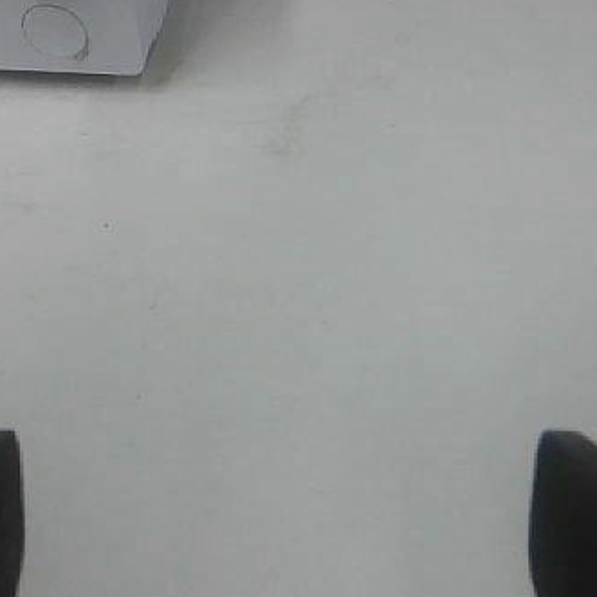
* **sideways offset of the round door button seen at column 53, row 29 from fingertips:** Left 12 centimeters.
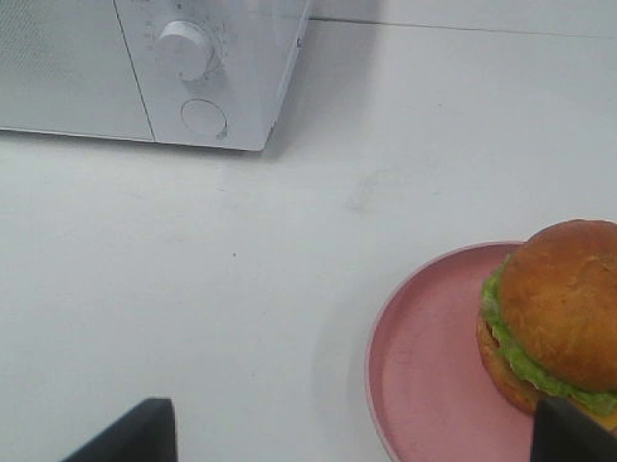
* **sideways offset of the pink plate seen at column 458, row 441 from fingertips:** Right 6 centimeters.
